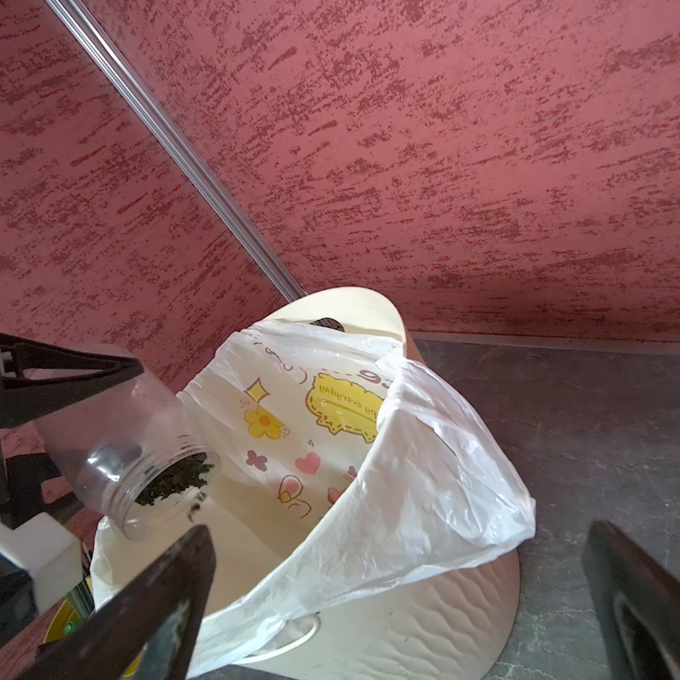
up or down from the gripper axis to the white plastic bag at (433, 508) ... down
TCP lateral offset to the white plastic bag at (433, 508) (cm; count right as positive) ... 1.9
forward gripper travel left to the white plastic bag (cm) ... 8.0
